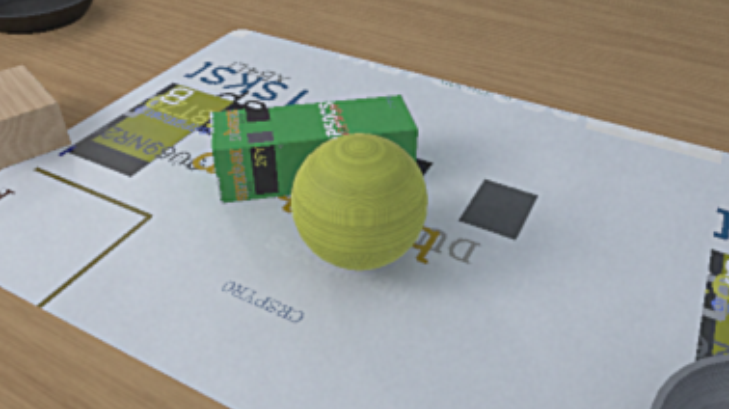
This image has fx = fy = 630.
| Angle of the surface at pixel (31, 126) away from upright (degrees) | 0° |
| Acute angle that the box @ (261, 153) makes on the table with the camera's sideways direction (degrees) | 12° |
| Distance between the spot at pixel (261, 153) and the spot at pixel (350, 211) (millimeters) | 88mm |
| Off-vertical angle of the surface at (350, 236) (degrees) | 11° |
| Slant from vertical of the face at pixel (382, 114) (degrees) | 90° |
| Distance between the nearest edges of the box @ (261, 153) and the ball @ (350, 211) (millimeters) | 19mm |
